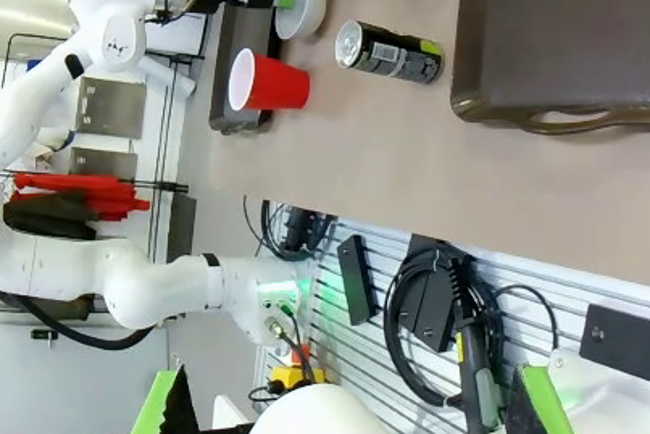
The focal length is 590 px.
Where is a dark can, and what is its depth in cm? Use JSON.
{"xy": [365, 47], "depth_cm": 58.7}
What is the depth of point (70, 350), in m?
4.214
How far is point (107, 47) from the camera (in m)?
0.783
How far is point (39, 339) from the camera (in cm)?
409.0
